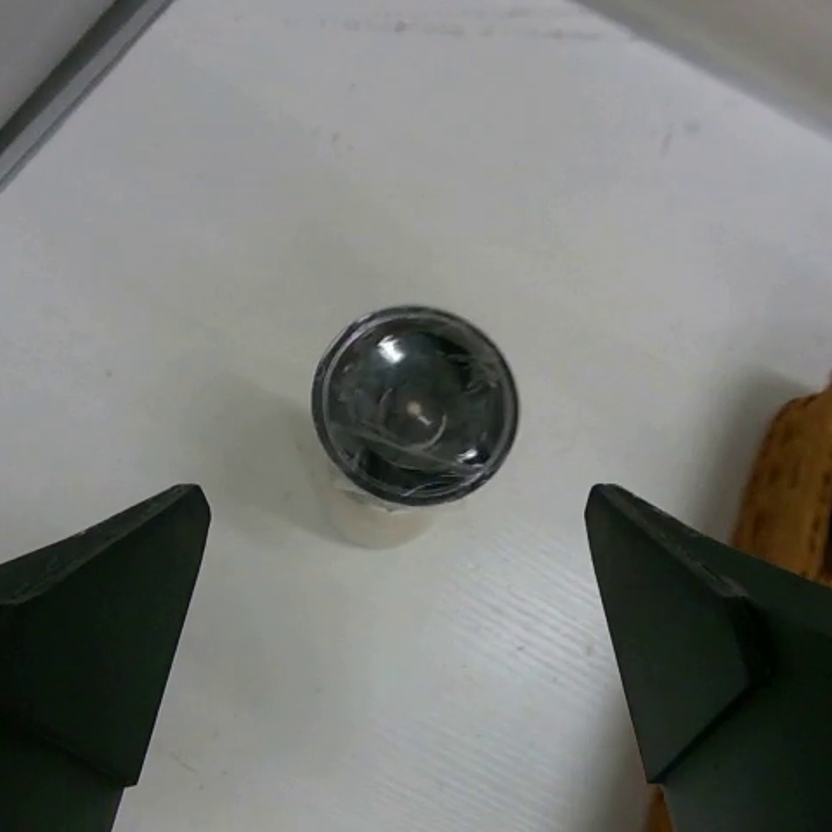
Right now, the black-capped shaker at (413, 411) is 2.1 in from the gripper tips.
